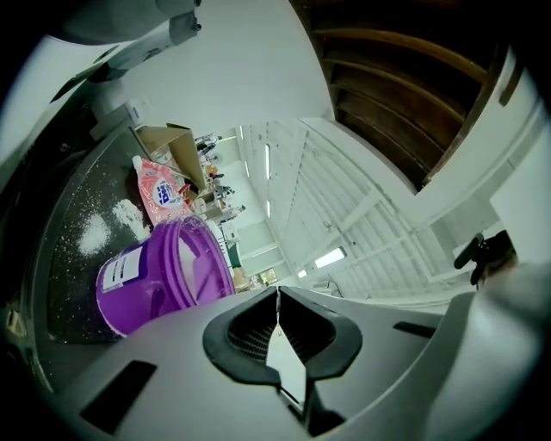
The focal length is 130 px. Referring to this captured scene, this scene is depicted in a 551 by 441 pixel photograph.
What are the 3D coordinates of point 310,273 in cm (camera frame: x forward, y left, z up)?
(391.1, -117.0, -159.4)

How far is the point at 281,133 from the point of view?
2699 millimetres

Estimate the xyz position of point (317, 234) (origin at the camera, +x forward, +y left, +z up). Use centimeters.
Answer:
(305.7, -106.0, -26.9)

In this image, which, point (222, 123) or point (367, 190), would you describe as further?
point (367, 190)

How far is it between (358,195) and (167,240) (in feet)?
6.62

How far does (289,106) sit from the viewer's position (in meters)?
1.08

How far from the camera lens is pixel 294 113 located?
3.833 feet

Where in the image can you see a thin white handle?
(284,358)

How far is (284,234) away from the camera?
4.96 meters

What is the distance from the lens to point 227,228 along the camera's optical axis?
5603 mm

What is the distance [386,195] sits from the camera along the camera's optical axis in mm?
1019

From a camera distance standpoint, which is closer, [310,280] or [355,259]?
[355,259]

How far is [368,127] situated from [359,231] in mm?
1418

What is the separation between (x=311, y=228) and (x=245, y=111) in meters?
2.84

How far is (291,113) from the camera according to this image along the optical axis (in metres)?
1.16

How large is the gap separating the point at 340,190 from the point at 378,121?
1185 millimetres

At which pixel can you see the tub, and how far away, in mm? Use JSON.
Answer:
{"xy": [164, 275], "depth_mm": 90}

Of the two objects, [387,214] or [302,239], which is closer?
[387,214]

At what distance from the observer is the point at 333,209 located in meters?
2.22
